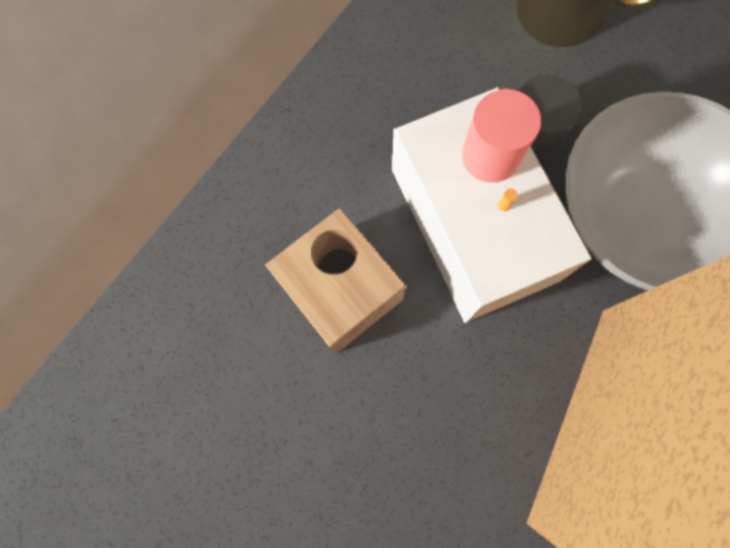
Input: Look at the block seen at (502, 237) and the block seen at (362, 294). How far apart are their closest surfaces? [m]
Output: 0.032
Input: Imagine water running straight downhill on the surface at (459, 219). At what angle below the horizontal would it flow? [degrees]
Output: 0
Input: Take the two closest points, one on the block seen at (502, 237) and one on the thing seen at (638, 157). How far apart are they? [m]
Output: 0.008
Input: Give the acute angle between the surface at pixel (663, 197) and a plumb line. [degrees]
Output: 90
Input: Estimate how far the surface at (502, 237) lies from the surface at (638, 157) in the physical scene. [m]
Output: 0.144
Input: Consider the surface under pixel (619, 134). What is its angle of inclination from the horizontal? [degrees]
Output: 54
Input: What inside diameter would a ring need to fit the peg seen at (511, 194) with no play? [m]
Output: 0.008
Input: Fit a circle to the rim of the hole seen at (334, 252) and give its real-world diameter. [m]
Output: 0.029
